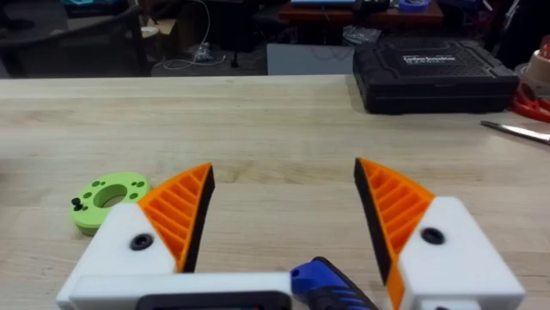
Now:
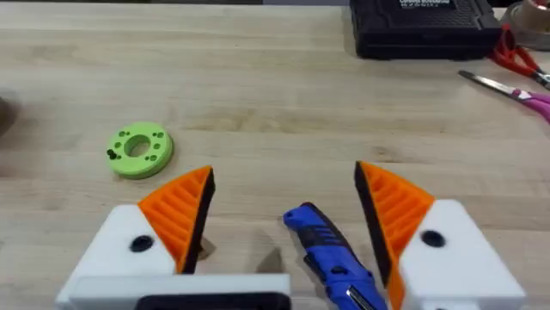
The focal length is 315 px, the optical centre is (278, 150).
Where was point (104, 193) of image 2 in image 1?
[56, 253]
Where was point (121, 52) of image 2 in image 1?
[118, 113]
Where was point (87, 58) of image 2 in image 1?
[81, 119]
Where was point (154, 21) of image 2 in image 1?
[157, 89]
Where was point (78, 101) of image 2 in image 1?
[59, 156]
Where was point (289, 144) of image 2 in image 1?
[294, 195]
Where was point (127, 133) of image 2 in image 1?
[102, 183]
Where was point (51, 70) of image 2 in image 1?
[41, 129]
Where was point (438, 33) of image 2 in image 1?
[451, 82]
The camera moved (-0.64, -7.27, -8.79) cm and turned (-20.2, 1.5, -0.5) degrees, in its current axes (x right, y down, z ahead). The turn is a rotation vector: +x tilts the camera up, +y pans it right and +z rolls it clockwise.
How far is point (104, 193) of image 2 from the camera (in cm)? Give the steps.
Match in image 1: (56, 253)
Lens distortion: small
With the camera's turn undone = (56, 253) rotated by (20.2, -1.5, 0.5) degrees = (54, 137)
Disparity in y = 137 - 193 = -56 px
Pixels from centre = 137 - 150 = -13 px
Depth = (focal length × move down - pixels from centre × move ahead) / disparity = (315 × (-7.27) - (-13) × (-8.79)) / (-56) = (-2290.05 - 114.27) / (-56) = -2404.32 / (-56) = 42.9 cm
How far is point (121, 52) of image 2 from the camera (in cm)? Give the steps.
Match in image 1: (118, 113)
Lens distortion: small
With the camera's turn undone = (118, 113) rotated by (20.2, -1.5, 0.5) degrees = (89, -13)
Disparity in y = -13 - 52 = -65 px
Pixels from centre = -13 - 150 = -163 px
Depth = (focal length × move down - pixels from centre × move ahead) / disparity = (315 × (-7.27) - (-163) × (-8.79)) / (-65) = (-2290.05 - 1432.77) / (-65) = -3722.82 / (-65) = 57.3 cm
